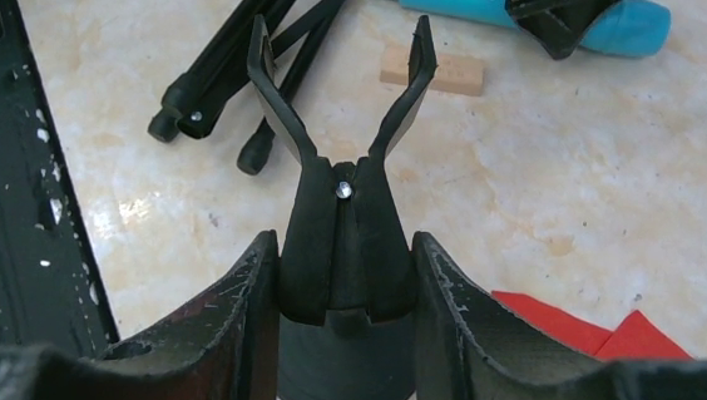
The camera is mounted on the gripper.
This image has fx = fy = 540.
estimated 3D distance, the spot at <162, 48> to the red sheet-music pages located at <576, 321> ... 35.4 centimetres
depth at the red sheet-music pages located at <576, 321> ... 34.1 centimetres
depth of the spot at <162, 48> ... 41.4 centimetres
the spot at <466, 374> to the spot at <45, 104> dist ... 41.2 centimetres
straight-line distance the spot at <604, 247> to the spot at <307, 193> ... 29.1 centimetres
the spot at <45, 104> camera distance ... 39.9 centimetres
